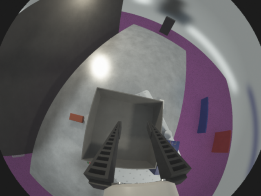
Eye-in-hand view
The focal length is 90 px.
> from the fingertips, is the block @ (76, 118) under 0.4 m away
yes
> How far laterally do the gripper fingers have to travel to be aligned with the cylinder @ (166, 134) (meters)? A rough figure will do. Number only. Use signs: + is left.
-0.14
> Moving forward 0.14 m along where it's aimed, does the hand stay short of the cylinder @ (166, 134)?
no
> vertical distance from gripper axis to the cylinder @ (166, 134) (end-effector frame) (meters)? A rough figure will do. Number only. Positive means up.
-0.12
